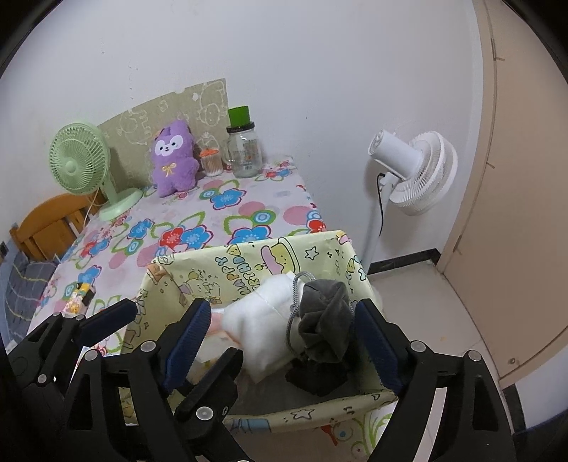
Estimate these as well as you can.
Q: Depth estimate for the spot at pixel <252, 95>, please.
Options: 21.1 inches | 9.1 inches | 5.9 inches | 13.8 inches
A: 21.1 inches
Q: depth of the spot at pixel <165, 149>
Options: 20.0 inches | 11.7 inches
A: 20.0 inches
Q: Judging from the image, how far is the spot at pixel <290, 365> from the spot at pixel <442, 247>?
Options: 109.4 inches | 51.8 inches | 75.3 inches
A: 51.8 inches
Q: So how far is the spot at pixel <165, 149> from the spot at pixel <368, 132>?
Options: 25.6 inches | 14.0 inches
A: 25.6 inches
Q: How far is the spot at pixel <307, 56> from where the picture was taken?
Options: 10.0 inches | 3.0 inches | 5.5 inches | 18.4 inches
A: 18.4 inches
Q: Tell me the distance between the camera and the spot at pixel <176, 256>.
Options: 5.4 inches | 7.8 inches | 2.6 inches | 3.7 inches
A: 7.8 inches
